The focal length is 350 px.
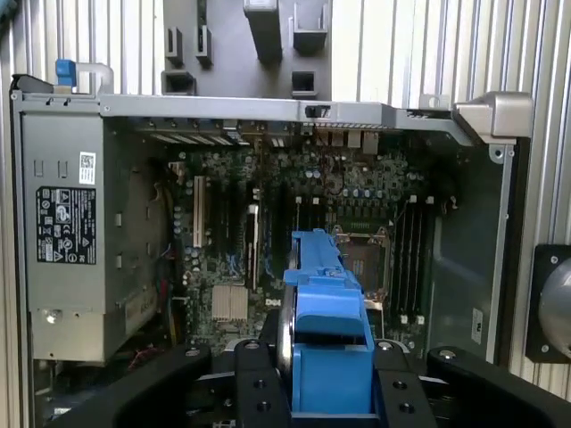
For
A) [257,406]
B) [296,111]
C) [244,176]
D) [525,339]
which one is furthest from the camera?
[525,339]

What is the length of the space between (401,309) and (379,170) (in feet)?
0.57

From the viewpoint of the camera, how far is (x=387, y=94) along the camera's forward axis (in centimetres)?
43.6

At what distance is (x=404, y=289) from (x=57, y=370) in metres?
0.38

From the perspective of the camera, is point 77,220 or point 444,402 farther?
point 77,220

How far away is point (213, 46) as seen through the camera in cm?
42.9

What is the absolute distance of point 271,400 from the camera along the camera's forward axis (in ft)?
0.28

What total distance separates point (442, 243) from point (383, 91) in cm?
20.0

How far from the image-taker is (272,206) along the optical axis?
0.42 meters

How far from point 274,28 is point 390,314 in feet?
1.14

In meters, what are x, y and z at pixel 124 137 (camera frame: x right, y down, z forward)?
(-0.146, -0.073, 0.316)

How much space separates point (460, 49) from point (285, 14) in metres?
0.22

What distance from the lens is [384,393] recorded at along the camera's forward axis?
88 millimetres

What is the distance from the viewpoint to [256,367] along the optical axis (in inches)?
3.91

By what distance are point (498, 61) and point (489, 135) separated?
22.5cm

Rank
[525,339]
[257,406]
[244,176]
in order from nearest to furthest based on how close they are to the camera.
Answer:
[257,406]
[244,176]
[525,339]

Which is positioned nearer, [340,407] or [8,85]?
[340,407]

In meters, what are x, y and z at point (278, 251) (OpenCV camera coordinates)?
(-0.009, 0.040, 0.431)

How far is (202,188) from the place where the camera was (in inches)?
16.38

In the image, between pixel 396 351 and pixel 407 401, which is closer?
pixel 407 401

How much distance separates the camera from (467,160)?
1.160 feet

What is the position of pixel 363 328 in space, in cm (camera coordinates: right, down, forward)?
(2.3, 3.3, 10.5)

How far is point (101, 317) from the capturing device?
11.69 inches
